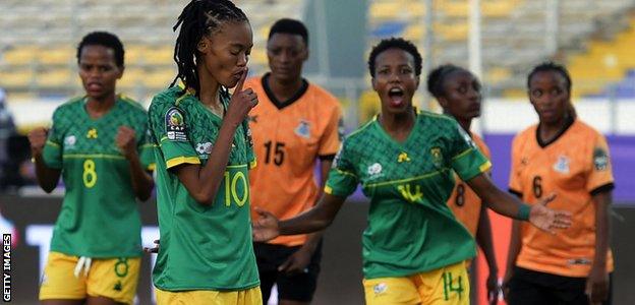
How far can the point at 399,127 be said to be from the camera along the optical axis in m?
12.8

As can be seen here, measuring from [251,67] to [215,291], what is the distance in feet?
72.8

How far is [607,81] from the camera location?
29.9 metres

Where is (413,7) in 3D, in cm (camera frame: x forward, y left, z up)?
(3319, -126, 190)

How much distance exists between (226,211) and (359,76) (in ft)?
62.5

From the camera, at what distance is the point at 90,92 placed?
15.1 meters

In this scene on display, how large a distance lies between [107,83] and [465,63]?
17635 mm

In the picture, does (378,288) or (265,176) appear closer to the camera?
(378,288)

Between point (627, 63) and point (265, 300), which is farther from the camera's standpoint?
point (627, 63)

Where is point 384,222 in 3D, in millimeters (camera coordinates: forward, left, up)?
(12695, -334, -349)

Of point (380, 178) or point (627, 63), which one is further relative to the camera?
point (627, 63)

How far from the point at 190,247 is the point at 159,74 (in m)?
24.0

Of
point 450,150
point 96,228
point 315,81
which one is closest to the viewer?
point 450,150

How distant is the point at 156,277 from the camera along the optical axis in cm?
971

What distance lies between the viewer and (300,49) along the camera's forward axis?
1555cm

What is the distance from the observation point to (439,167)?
12508 millimetres

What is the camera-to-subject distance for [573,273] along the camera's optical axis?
15.1 meters

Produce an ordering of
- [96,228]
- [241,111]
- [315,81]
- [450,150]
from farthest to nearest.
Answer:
1. [315,81]
2. [96,228]
3. [450,150]
4. [241,111]

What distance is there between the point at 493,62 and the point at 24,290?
1205 cm

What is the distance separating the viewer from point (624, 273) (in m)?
19.3

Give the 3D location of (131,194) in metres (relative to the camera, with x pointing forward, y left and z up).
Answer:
(15.15, 1.11, -0.25)

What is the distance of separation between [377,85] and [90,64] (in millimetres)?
2918

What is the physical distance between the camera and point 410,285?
41.3 feet
